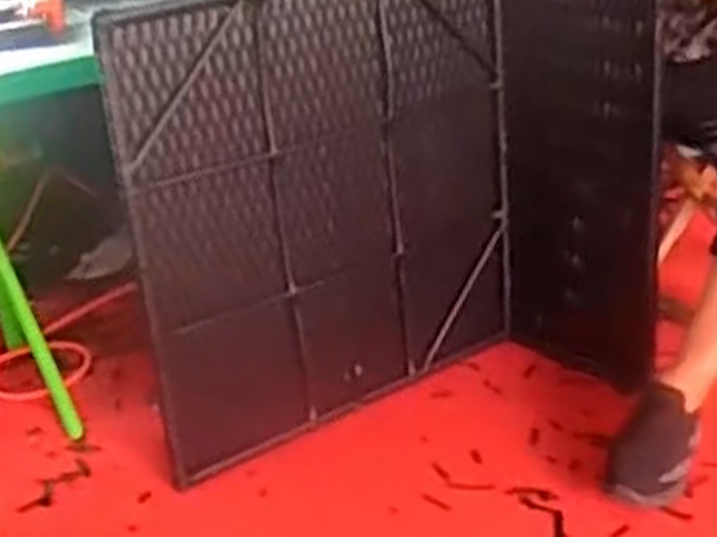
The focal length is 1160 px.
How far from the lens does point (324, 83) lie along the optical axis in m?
1.528

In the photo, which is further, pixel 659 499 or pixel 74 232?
pixel 74 232

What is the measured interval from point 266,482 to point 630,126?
66.5 centimetres

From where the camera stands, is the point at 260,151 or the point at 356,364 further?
the point at 356,364

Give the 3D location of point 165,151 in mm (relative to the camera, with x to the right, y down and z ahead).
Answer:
(-231, -140, 1397)

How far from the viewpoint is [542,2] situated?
62.16 inches

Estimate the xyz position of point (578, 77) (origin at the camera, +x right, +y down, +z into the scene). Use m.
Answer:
(0.297, -0.258, 1.594)

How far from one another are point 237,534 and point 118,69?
1.899 feet

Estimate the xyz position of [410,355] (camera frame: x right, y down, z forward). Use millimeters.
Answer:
(78, 130, 1735)

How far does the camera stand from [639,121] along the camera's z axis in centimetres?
151.6

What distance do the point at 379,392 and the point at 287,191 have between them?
365 millimetres

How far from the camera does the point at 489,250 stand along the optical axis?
5.802 feet

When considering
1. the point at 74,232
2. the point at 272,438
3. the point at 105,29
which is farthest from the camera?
the point at 74,232

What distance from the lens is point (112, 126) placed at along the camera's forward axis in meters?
1.337

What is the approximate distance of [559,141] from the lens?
5.464 feet

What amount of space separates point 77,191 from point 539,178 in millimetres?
1043

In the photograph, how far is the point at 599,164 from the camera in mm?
1629

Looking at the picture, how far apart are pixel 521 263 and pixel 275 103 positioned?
500 millimetres

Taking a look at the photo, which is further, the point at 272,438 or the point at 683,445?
the point at 272,438

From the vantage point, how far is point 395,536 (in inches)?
54.84

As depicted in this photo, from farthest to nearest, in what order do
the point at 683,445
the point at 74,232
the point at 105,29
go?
the point at 74,232
the point at 683,445
the point at 105,29

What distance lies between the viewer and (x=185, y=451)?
5.015ft

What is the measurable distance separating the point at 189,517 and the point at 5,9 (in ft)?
3.257
